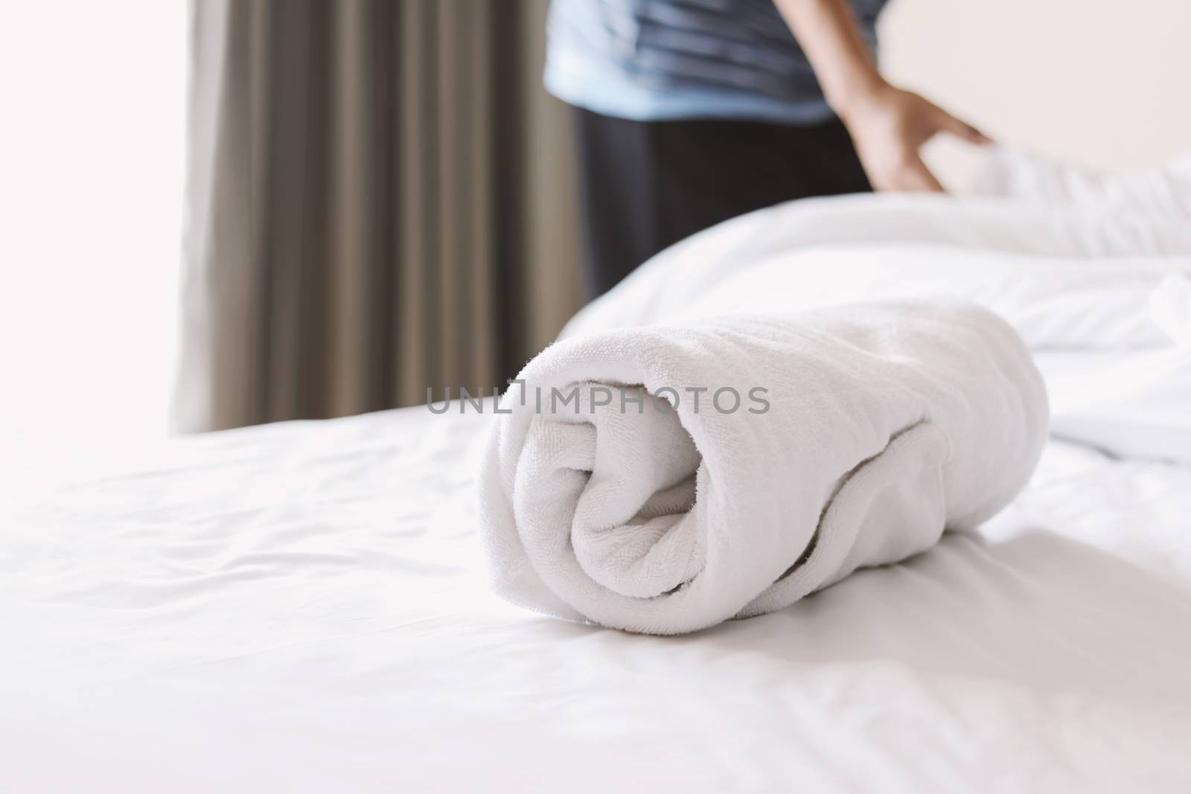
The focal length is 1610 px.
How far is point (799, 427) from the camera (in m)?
0.782
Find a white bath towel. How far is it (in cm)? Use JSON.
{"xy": [752, 460], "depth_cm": 75.9}
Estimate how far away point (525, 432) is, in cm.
79.6
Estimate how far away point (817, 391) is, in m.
0.800
